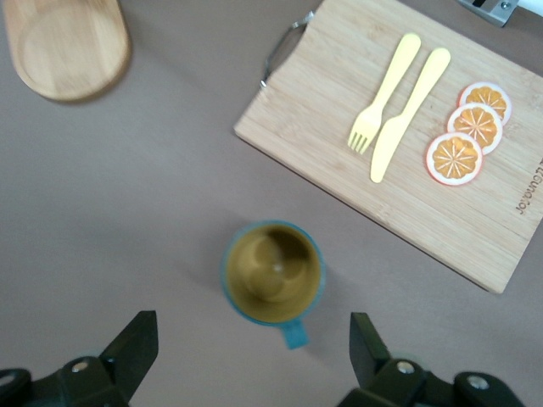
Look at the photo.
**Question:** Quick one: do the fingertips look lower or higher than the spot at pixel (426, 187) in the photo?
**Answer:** Lower

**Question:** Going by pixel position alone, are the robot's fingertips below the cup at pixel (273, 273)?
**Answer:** Yes

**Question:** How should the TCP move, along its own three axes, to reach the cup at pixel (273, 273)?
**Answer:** Right 9 millimeters, down 26 millimeters, forward 188 millimeters

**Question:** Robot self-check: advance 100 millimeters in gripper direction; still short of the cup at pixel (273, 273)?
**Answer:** Yes

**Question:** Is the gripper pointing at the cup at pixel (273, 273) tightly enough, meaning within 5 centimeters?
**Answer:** Yes

